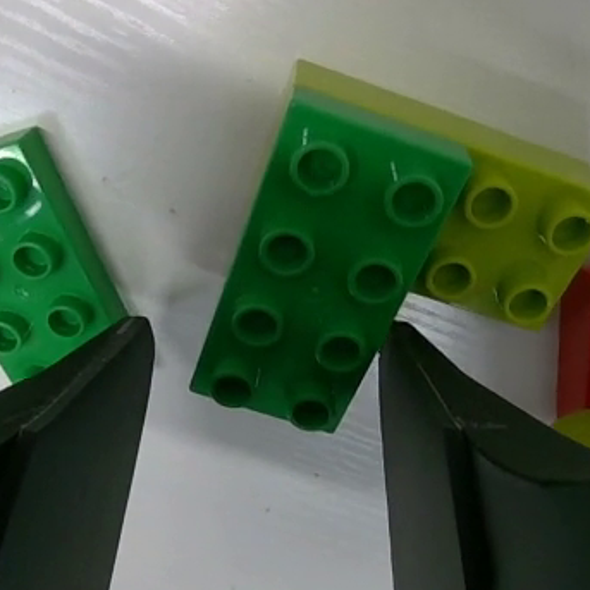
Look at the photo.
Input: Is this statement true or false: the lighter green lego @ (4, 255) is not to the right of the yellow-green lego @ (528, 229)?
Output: true
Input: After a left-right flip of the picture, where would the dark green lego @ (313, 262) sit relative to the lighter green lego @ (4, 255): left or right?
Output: left
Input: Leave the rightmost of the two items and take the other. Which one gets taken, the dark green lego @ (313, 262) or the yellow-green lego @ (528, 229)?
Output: the dark green lego
